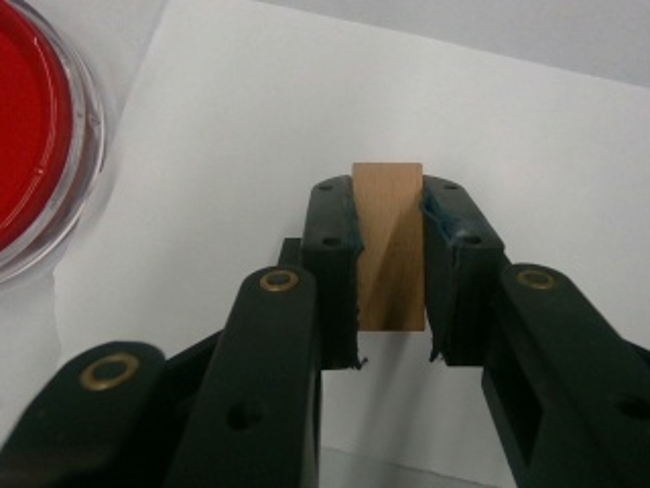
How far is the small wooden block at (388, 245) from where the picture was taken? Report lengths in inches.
Approximately 3.9 inches.
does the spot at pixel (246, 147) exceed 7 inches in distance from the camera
No.
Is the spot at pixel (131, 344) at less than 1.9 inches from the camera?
No.
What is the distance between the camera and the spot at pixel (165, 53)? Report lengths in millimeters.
Approximately 124 millimeters.
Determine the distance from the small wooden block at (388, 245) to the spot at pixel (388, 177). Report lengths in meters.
About 0.015 meters apart.
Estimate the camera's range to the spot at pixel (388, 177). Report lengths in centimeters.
Estimated at 10.0 centimeters.
